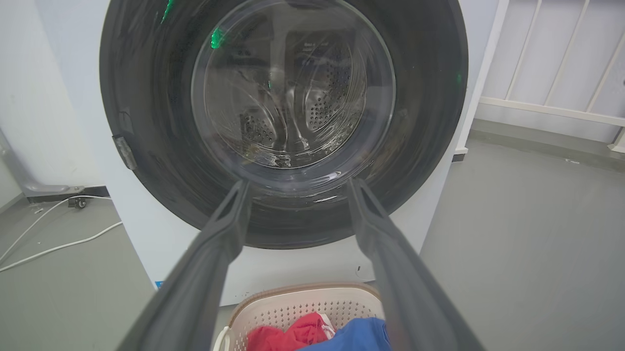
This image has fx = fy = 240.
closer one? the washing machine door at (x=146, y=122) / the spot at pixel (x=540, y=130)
Looks like the washing machine door at (x=146, y=122).
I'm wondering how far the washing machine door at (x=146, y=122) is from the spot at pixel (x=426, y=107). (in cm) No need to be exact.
About 39cm.
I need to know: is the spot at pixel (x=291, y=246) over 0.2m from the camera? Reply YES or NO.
YES
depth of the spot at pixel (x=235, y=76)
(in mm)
350mm.
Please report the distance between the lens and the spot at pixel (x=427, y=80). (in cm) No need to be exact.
Roughly 34cm from the viewpoint.
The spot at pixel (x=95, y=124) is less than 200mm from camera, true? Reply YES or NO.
NO
